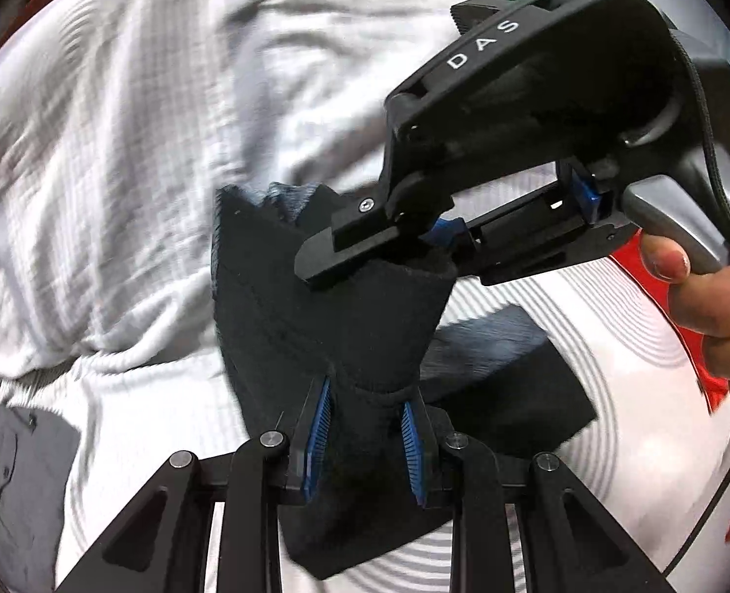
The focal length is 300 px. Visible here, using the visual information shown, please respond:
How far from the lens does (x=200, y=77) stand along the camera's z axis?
0.215 m

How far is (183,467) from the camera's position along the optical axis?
2.31 inches

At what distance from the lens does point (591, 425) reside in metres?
0.249

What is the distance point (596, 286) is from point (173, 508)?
0.548m

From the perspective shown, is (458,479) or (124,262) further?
(124,262)

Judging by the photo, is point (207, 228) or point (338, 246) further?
point (207, 228)

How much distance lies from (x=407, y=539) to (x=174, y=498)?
238 millimetres

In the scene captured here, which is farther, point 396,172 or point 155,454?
point 155,454

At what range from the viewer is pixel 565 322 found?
34.9 cm

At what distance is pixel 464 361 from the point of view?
0.278 metres

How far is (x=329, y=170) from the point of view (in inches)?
10.38

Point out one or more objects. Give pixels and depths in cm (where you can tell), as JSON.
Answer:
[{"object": "grey shirt", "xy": [14, 479]}, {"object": "rumpled striped duvet", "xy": [142, 140], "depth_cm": 21.8}, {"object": "red cushion", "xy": [658, 303]}, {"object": "black pants", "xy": [333, 322]}]

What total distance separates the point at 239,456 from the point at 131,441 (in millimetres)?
341

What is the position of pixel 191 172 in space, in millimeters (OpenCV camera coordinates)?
(-177, -128, 257)

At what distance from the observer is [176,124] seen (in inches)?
9.06

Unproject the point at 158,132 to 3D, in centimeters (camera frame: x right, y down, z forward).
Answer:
(-21.0, -16.9, 22.4)

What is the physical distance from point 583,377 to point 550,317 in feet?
0.320

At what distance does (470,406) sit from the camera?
0.248 metres
